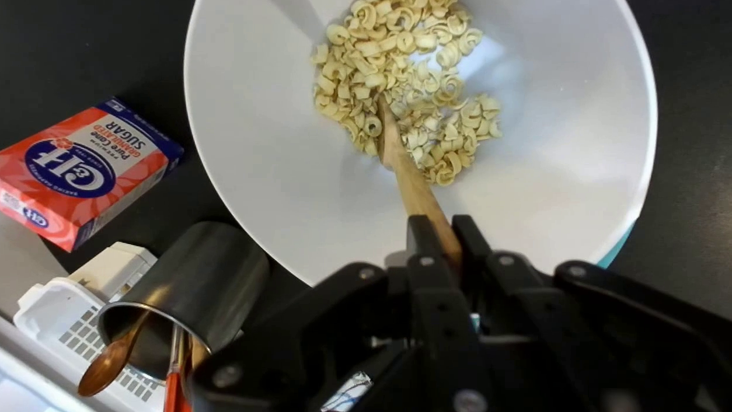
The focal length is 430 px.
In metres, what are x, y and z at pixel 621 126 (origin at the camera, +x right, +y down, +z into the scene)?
(0.148, -0.046, 0.247)

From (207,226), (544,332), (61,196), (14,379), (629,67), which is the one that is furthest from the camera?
(14,379)

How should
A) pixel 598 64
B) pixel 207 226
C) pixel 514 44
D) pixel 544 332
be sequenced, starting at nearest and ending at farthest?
pixel 544 332 → pixel 598 64 → pixel 514 44 → pixel 207 226

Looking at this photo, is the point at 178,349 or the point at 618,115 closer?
the point at 618,115

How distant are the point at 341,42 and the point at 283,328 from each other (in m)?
0.310

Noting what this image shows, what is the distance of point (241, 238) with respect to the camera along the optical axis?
1.862ft

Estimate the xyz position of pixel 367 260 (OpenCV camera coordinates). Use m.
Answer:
(0.001, 0.047, 0.370)

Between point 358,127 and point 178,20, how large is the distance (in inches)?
8.62

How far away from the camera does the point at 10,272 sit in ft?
2.374

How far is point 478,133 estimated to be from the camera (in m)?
0.384

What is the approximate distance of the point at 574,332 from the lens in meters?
0.090

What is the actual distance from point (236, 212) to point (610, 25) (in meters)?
0.263

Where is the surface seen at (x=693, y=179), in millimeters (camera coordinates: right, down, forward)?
(297, -24, 389)

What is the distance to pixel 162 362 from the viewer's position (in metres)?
0.508

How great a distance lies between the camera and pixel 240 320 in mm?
538

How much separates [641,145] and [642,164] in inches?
0.42

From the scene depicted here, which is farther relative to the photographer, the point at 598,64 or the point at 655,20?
the point at 655,20

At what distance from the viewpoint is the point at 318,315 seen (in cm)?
10.2

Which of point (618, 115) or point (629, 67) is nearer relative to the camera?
point (629, 67)

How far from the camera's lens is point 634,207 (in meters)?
0.246

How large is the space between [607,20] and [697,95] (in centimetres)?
20.4

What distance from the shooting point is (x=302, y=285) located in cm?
59.2
